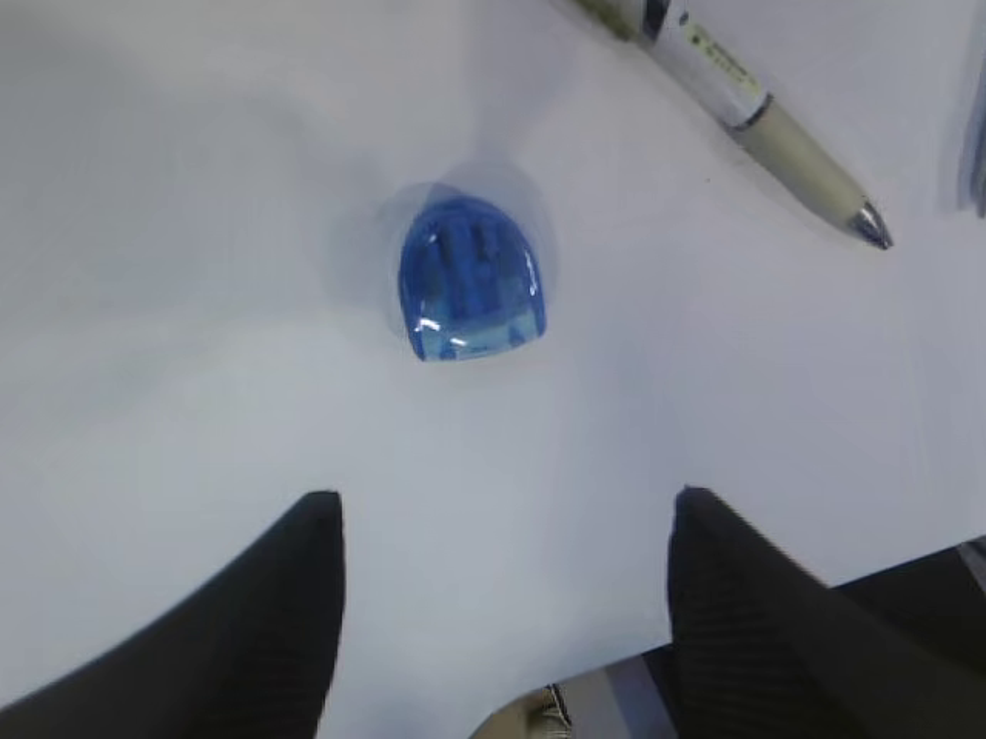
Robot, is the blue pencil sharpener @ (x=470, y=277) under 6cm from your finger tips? No.
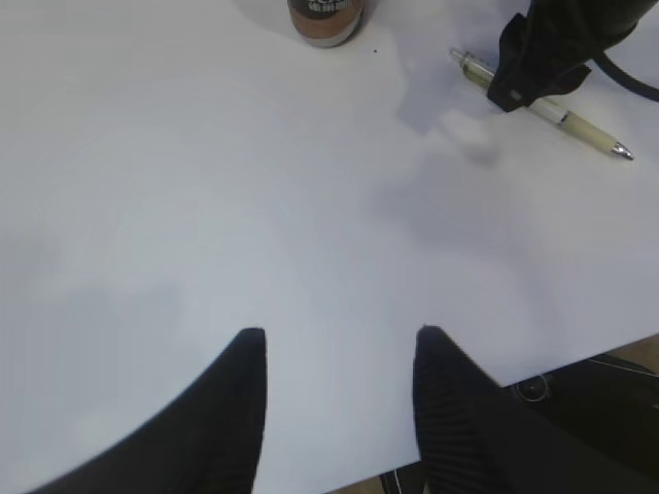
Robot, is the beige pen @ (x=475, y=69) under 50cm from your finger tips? Yes.
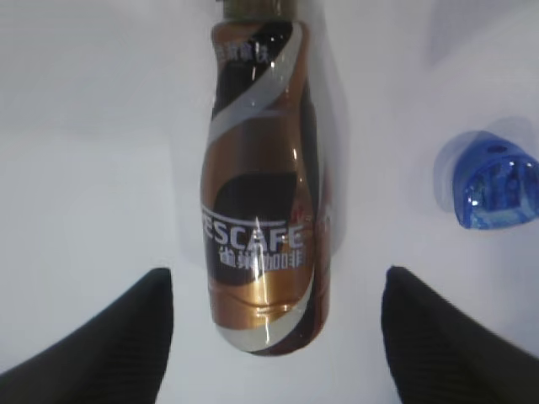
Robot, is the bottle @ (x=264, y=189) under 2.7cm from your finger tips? No.
